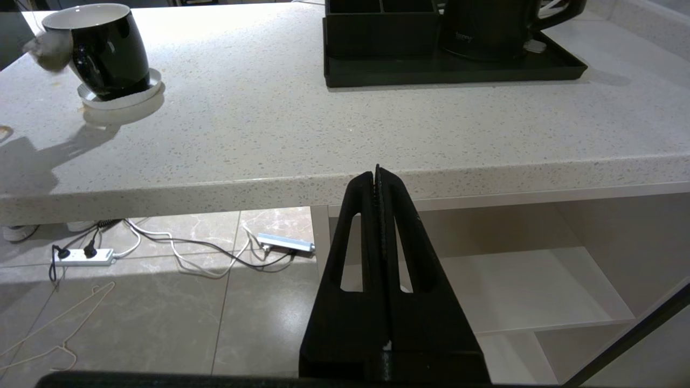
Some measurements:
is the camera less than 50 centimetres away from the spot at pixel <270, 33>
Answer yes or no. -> No.
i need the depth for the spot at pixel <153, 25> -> Approximately 64.1 centimetres.
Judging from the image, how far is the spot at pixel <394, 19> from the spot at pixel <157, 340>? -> Approximately 122.3 centimetres.
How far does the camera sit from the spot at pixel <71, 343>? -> Approximately 117.4 centimetres.
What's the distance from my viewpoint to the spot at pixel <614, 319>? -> Approximately 64.3 centimetres.
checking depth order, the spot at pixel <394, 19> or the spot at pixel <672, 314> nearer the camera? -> The spot at pixel <394, 19>.
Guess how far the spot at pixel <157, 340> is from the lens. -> Approximately 117.3 centimetres.
